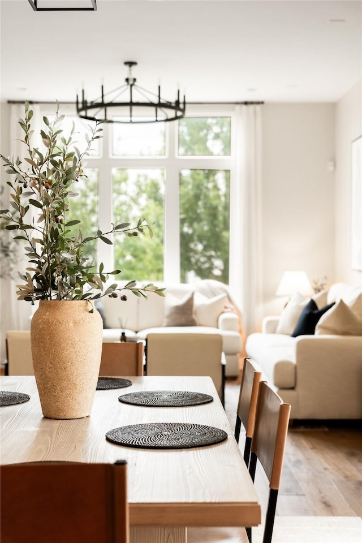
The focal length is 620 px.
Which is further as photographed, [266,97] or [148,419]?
[266,97]

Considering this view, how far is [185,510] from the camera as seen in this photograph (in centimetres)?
116

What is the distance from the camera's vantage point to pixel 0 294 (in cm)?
756

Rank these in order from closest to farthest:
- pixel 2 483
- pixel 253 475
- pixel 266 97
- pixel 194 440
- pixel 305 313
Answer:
pixel 2 483 < pixel 194 440 < pixel 253 475 < pixel 305 313 < pixel 266 97

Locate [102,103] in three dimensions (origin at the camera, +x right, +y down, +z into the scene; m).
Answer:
(-0.65, -1.37, 5.07)

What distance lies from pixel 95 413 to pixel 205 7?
11.8ft

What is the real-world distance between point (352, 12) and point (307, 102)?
2.90 m

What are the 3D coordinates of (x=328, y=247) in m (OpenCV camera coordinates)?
(1.79, -0.29, 7.51)

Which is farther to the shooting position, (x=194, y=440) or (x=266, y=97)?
(x=266, y=97)

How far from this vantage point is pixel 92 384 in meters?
1.86

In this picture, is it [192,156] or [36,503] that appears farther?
[192,156]

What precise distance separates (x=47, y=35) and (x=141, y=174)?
2.79 meters

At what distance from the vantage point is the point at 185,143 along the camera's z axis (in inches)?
304

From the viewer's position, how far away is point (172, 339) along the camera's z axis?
381cm

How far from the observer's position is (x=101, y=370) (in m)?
2.79

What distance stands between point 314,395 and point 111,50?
134 inches

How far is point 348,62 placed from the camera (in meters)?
5.85

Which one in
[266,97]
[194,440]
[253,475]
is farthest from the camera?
[266,97]

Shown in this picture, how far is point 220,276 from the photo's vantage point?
7.68m

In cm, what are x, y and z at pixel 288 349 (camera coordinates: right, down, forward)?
(92, 67, 530)

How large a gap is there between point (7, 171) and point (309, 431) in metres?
3.60

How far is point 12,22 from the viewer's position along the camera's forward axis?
482 centimetres

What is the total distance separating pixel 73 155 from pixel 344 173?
5708mm
